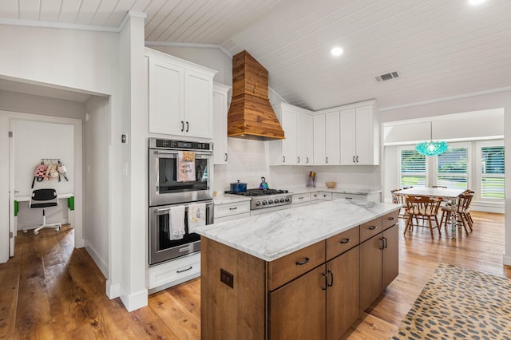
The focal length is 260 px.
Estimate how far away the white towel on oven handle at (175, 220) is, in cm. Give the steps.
Edge pixels: (177, 206), (177, 240)
True size ≈ 37.7 cm
Size in the image = 240 - 206 = 34 px
Depth = focal length × true size / size in the image = 260 × 37.7 / 34 = 288.3 cm
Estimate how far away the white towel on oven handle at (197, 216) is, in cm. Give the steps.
Edge pixels: (195, 203), (195, 232)
True size ≈ 34.7 cm
Size in the image = 232 - 203 = 29 px
Depth = focal length × true size / size in the image = 260 × 34.7 / 29 = 311.1 cm
